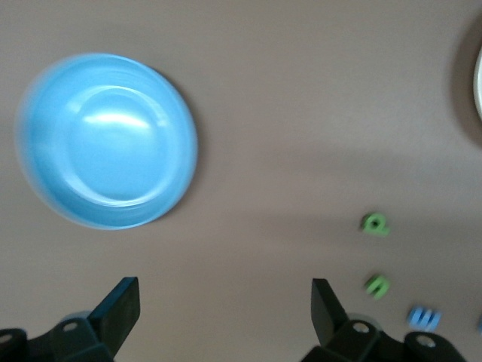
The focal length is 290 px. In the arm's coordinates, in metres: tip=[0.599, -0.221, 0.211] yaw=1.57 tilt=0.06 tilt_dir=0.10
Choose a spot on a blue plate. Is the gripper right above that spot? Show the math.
Blue plate: at (108, 141)
Spot straight below the gripper: (234, 208)
Error right in the image ≈ -0.150 m
Error up in the image ≈ 0.087 m
Image right, in the arm's axes = (cos(yaw), sin(yaw)) = (cos(1.57), sin(1.57)) = (0.001, 1.000)
Image up, in the arm's axes = (-sin(yaw), cos(yaw)) = (-1.000, 0.001)
Move = error right × image right + error up × image up = -0.150 × (0.001, 1.000) + 0.087 × (-1.000, 0.001) = (-0.087, -0.150) m
New position = tip + move = (0.599, -0.221) + (-0.087, -0.150) = (0.512, -0.371) m
Length of the move = √((-0.087)² + (-0.150)²) = 0.173 m
Lined up (within 0.02 m)? 0.173 ≥ 0.02, so no
